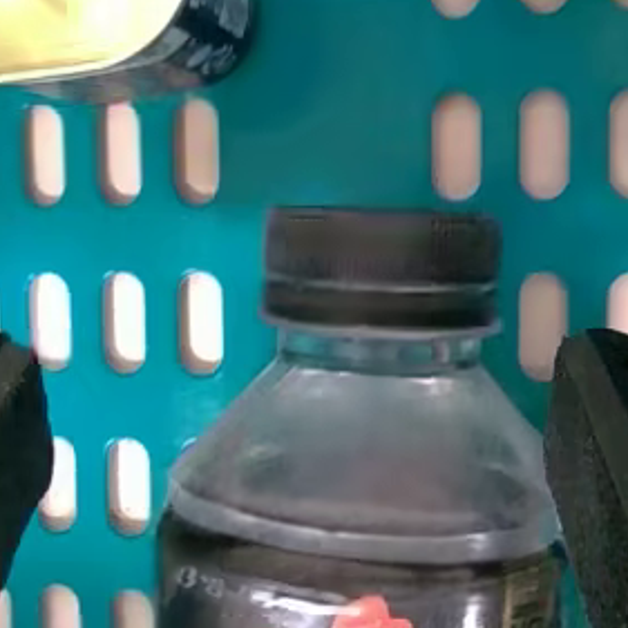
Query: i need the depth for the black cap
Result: 13.4 cm
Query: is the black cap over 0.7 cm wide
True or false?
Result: true
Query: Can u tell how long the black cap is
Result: 3.8 cm
